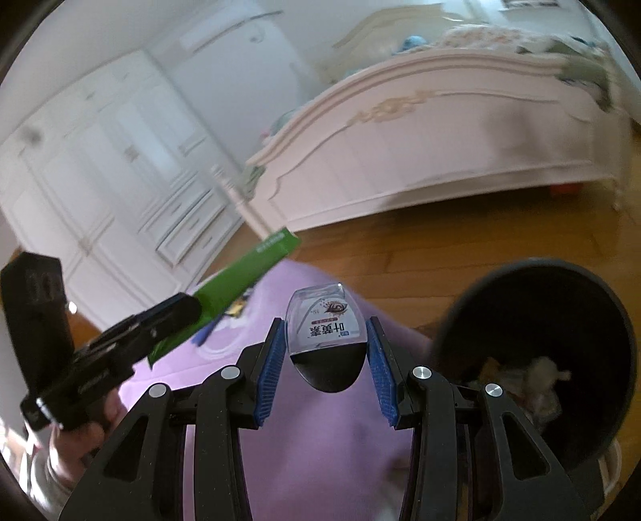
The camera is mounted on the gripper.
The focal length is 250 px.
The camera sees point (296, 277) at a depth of 295 mm.
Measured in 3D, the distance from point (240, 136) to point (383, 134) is 2267 mm.
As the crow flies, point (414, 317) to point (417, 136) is 632 mm.
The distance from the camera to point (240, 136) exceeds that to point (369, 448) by 2305 mm.
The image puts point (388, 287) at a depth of 951 mm.
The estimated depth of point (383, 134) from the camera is 777 mm.
